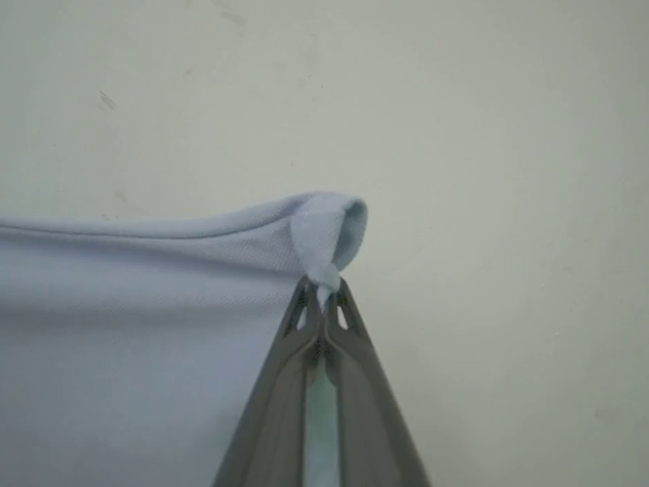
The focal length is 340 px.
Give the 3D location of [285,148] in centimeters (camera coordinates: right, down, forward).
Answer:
(-3.4, -8.2, 29.2)

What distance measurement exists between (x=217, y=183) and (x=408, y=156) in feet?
0.543

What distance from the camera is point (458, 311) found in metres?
0.304

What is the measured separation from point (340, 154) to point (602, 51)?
23.7 cm

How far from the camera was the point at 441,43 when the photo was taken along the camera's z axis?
28.5 cm

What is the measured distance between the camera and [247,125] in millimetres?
285

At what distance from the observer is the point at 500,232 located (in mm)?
294

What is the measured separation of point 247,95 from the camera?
0.280 meters

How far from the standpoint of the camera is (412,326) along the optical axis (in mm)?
312

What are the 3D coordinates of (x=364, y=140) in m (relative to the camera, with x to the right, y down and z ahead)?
(0.034, -0.090, 0.294)

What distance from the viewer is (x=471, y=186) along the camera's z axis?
0.296 meters

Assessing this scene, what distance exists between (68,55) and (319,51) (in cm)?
20.3

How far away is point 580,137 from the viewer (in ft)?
0.924

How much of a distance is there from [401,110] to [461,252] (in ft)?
0.442

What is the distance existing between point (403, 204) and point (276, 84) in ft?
0.486

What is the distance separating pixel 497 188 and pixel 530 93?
0.084 m

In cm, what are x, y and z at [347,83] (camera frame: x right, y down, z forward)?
(1.9, -13.6, 28.5)

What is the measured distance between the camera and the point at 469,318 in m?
0.304
